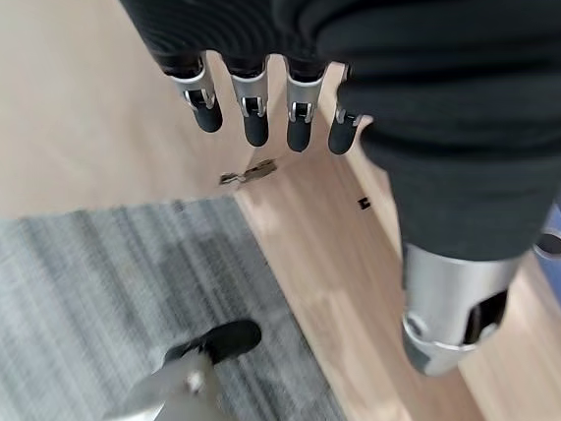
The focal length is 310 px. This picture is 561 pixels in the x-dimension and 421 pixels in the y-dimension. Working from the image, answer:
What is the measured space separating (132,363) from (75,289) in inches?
6.57

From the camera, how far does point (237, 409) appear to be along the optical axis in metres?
0.568

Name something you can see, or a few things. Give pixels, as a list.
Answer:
- round ring [550, 247]

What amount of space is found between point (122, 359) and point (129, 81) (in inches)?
19.76

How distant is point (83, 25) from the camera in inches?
7.18

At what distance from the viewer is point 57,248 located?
21.60 inches

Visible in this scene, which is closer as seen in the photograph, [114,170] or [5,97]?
[5,97]

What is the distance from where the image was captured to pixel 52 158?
1.094 feet

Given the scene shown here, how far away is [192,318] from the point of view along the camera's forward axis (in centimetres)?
58.0

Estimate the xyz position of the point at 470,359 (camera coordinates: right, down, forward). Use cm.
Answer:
(14.3, 11.3, 23.3)

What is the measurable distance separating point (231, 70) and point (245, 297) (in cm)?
53.8

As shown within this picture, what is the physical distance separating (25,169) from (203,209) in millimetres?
312

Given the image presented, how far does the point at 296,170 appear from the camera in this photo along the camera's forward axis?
610mm

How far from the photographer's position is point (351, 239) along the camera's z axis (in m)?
0.612

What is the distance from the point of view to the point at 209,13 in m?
0.066

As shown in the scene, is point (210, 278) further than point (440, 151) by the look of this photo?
Yes

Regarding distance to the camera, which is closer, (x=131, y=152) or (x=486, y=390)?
(x=486, y=390)

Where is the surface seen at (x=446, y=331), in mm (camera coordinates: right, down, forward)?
(44, 33, 82)
